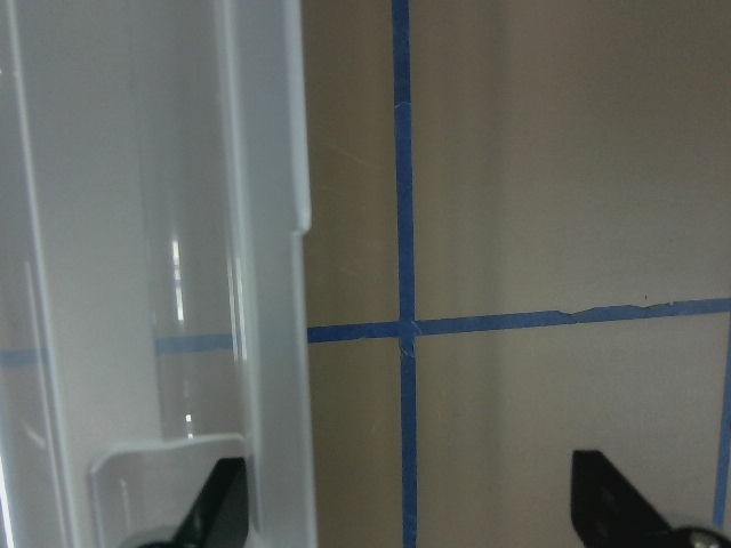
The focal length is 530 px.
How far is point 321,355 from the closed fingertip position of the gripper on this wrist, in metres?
0.174

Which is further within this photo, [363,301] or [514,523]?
[514,523]

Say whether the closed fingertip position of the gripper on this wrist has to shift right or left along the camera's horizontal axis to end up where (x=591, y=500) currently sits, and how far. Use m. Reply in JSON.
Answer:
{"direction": "right", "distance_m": 0.044}

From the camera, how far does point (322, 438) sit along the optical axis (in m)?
0.338

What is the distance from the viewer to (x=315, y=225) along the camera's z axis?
0.317 metres

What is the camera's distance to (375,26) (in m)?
0.305

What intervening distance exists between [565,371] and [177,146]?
28.3 cm

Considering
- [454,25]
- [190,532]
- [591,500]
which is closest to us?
[190,532]

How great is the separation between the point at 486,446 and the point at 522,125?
0.211m

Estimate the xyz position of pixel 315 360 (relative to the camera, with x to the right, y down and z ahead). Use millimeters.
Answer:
(-32, 53, 330)

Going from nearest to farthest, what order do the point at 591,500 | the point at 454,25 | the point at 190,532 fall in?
the point at 190,532, the point at 591,500, the point at 454,25

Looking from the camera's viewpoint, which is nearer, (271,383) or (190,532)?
(190,532)

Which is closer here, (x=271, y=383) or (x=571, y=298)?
(x=271, y=383)

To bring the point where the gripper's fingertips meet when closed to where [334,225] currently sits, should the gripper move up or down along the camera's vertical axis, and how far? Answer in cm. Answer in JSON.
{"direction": "up", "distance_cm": 8.7}

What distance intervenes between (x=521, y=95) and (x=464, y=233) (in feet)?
0.298

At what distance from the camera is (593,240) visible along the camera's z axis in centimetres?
34.7

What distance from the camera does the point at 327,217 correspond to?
317mm

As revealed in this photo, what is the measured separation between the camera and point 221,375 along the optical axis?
1.051ft

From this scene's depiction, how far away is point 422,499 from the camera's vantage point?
0.356m

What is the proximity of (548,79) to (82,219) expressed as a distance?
28.6 centimetres

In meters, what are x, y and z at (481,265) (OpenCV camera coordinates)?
(0.072, -0.005, 0.338)

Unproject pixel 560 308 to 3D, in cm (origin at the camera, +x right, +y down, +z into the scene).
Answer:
(12.7, 2.3, 35.1)

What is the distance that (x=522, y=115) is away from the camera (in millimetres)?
327

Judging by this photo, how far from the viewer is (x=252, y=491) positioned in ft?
1.095

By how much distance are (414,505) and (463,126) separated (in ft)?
0.814

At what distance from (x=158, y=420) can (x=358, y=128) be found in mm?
210

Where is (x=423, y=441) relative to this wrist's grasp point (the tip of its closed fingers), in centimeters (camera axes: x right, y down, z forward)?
(2.5, 5.2, 18.9)
